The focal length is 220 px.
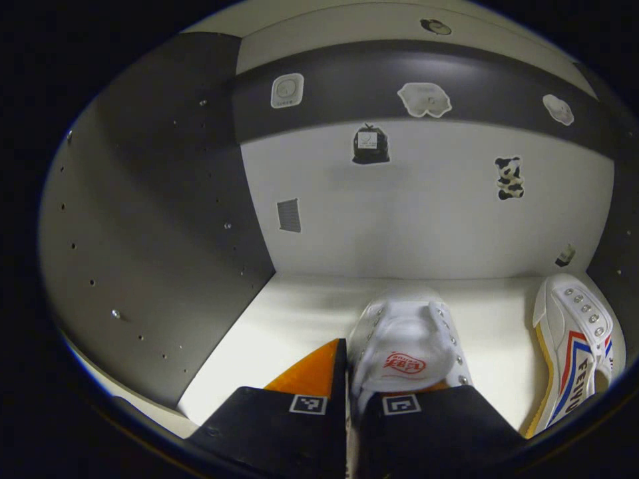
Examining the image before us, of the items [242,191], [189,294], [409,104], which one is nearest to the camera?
[409,104]

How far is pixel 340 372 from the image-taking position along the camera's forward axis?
9.2 cm

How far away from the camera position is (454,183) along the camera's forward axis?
16.3 centimetres

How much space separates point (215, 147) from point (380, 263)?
23.9cm

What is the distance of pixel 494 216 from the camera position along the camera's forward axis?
161mm

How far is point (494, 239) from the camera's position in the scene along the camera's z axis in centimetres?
17.3

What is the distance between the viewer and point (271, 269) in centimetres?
30.2

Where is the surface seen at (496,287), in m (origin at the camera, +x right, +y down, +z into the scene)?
(0.209, 0.066, 0.185)

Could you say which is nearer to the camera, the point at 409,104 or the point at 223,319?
the point at 409,104

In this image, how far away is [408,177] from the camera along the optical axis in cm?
17.7

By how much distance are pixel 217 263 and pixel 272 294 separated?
9.2 cm

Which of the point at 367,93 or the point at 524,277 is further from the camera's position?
the point at 524,277

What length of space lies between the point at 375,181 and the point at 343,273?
0.139 metres

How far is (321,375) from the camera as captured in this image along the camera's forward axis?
8.9 cm

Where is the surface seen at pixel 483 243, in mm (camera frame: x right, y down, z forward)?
(176, 5, 181)

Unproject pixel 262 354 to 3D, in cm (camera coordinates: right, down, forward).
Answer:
(-6.1, 12.7, 17.8)

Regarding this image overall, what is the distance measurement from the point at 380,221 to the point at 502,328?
18.5 cm

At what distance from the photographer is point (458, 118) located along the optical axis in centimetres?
12.8

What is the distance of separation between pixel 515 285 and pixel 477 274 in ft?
0.196

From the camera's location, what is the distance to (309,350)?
0.176 meters

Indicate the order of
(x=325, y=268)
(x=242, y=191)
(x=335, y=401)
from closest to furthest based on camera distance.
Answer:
(x=335, y=401) < (x=242, y=191) < (x=325, y=268)

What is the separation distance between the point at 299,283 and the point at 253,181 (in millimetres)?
158

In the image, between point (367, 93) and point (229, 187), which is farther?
point (229, 187)
